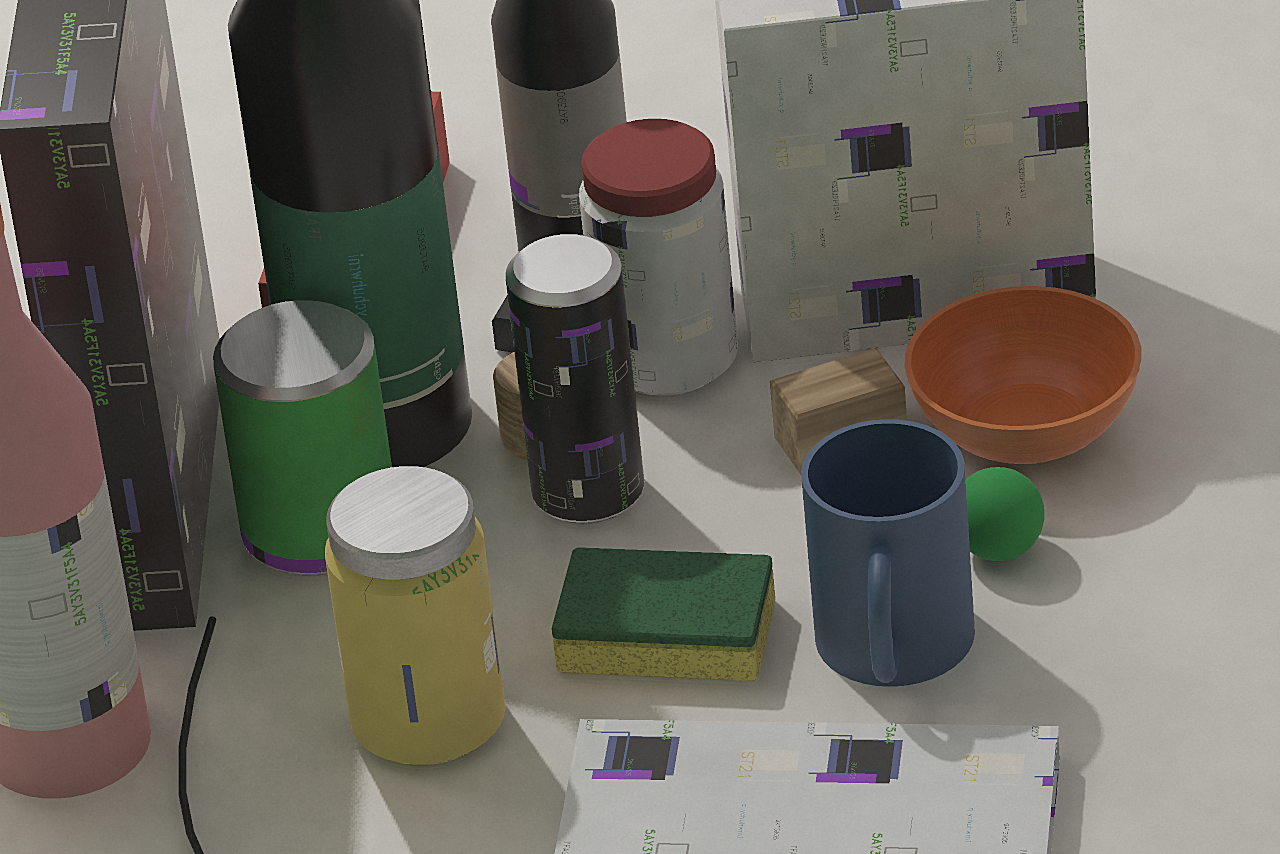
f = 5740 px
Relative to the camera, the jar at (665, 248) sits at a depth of 2.68 m.
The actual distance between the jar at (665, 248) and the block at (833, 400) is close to 0.11 m.
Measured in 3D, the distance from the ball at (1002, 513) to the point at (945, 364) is 0.13 m.
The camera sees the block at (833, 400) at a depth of 2.67 m.
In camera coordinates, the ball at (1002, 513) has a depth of 2.60 m.
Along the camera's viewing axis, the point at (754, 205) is 2.70 m out.
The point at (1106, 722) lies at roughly 2.53 m from the camera.
